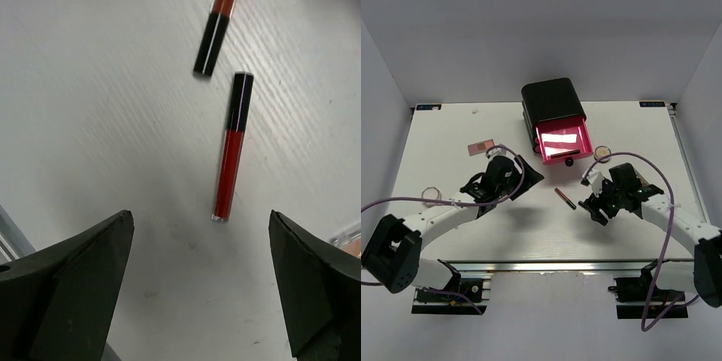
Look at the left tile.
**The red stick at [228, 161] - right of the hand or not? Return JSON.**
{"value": true}

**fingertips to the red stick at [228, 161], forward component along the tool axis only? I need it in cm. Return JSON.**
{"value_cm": 6.1}

